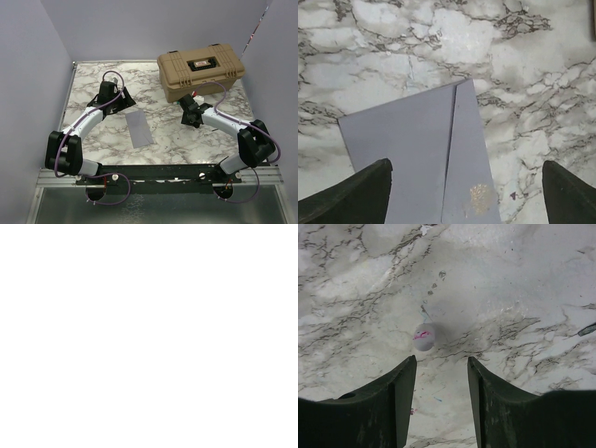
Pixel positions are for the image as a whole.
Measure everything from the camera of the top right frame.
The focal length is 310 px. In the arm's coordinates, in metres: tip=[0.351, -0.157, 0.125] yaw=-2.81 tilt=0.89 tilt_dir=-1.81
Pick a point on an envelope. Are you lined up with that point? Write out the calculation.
Envelope: pixel (422, 196)
Spot straight below the gripper: (392, 134)
Offset right in the picture: about 0.023 m
Offset up in the picture: about -0.055 m
Picture right, in the arm's axes = (cos(yaw), sin(yaw)) = (cos(-2.81), sin(-2.81)) = (-0.946, -0.326)
Picture up, in the arm's axes = (-sin(yaw), cos(yaw)) = (0.326, -0.946)
Move = offset right * picture right + offset up * picture up = 0.023 * (-0.946, -0.326) + (-0.055) * (0.326, -0.946) = (-0.040, 0.045) m
New position = tip + move = (0.351, -0.157) + (-0.040, 0.045) = (0.311, -0.112) m
Length of the move = sqrt((-0.040)^2 + 0.045^2) = 0.060 m
Lined up (within 0.02 m)? 0.060 >= 0.02, so no
